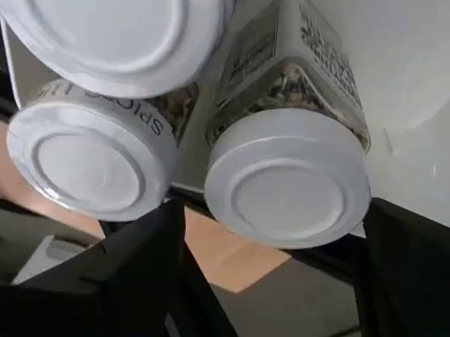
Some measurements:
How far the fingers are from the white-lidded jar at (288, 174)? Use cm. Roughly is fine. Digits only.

3

